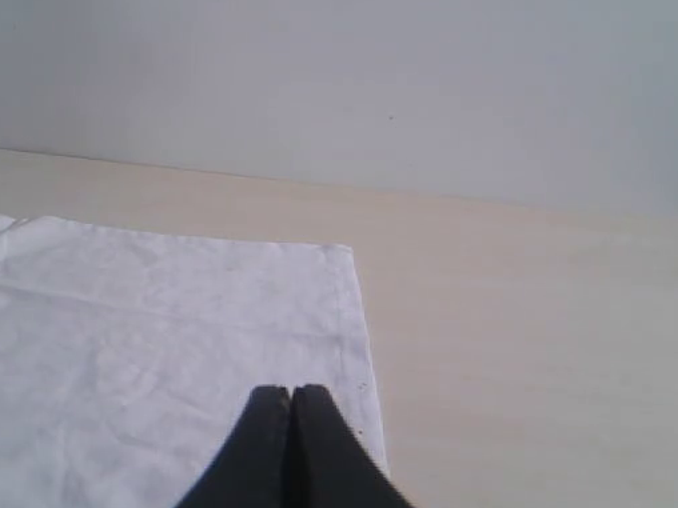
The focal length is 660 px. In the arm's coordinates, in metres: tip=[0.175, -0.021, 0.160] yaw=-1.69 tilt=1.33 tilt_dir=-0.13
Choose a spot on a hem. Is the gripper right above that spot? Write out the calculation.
Hem: at (365, 359)
Going straight down, the gripper lands: below the picture
Offset right in the picture ≈ 0.074 m
Offset up in the picture ≈ 0.243 m
Picture right, in the arm's axes = (cos(yaw), sin(yaw)) = (cos(-1.69), sin(-1.69)) = (-0.119, -0.993)
Picture up, in the arm's axes = (-sin(yaw), cos(yaw)) = (0.993, -0.119)
Move = offset right × picture right + offset up × picture up = 0.074 × (-0.119, -0.993) + 0.243 × (0.993, -0.119) = (0.232, -0.102) m
Target = tip + move = (0.175, -0.021) + (0.232, -0.102) = (0.407, -0.123) m
Distance to move = √(0.232² + (-0.102)²) = 0.253 m
Lined up (within 0.02 m)? 0.253 ≥ 0.02, so no
